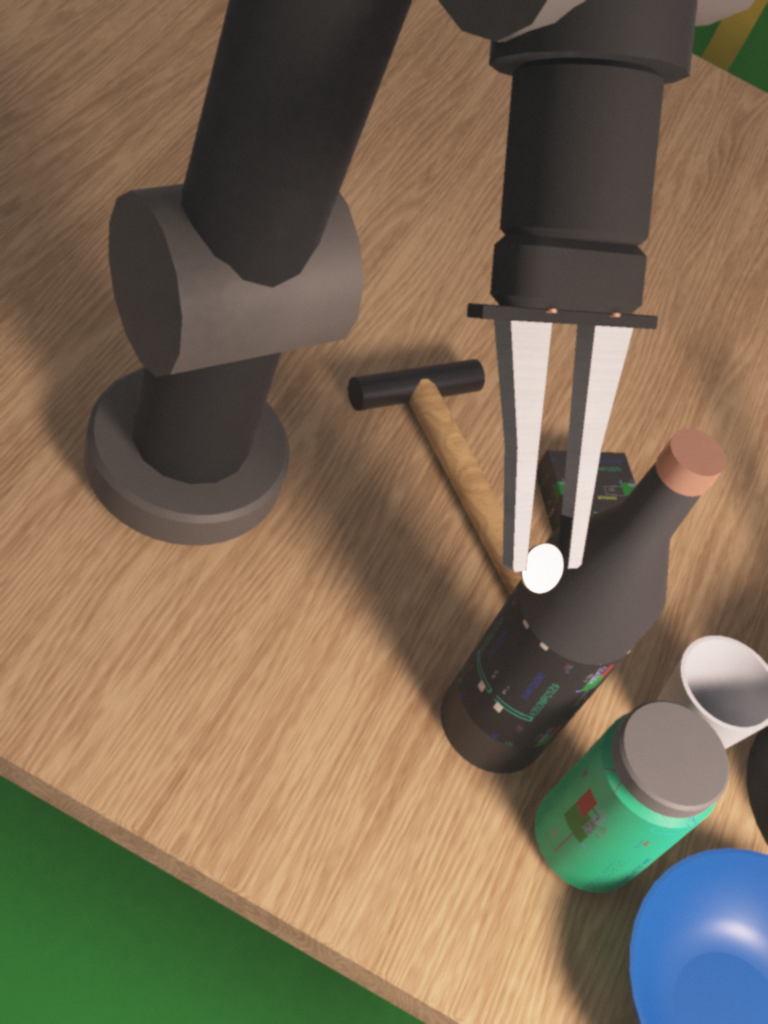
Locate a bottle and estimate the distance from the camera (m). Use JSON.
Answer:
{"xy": [576, 618], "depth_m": 0.711}

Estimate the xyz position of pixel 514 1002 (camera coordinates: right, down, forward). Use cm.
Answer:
(7.8, 29.1, 76.9)

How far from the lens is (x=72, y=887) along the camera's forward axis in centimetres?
136.2

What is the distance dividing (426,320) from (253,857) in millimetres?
496

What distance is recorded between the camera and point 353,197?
1.154 m

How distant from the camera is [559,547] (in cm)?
58.3

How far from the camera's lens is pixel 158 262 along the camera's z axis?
2.368 feet

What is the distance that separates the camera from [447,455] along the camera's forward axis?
3.216 feet

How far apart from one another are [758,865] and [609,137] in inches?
19.77

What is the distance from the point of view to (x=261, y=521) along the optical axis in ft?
3.005

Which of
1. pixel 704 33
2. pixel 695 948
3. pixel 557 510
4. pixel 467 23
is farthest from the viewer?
pixel 704 33

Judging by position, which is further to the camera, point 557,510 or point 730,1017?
point 557,510

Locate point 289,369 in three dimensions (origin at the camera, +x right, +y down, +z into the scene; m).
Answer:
(-0.074, -0.112, 1.013)

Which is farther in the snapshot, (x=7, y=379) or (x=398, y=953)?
(x=7, y=379)

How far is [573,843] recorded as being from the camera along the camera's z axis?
0.790 m

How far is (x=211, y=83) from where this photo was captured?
25.68 inches

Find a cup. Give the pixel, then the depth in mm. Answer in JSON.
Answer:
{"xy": [722, 687], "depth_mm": 902}

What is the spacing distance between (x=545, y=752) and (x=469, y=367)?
321 millimetres

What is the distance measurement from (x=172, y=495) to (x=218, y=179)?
0.258 meters
